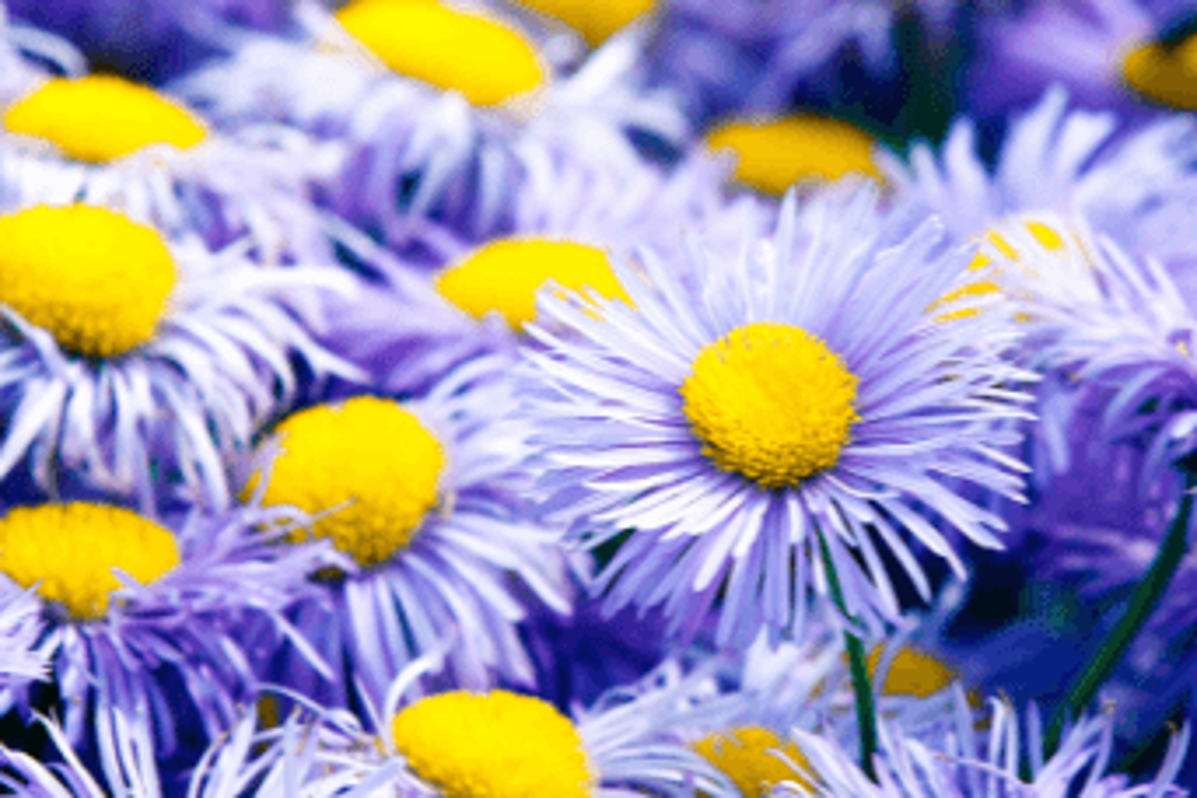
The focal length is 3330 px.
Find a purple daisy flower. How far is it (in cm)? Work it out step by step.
Position in the image: (778, 421)
Opposite edges: (540, 470), (1016, 376)
Size in the image = √((1016 - 540)² + (470 - 376)²) = 485 px
Actual size ≈ 3.3 cm
Depth = focal length × actual size / size in the image = 3330 × 3.3 / 485 = 22.7 cm
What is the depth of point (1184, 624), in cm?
26.2
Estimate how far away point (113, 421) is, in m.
0.251
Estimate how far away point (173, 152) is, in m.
0.273
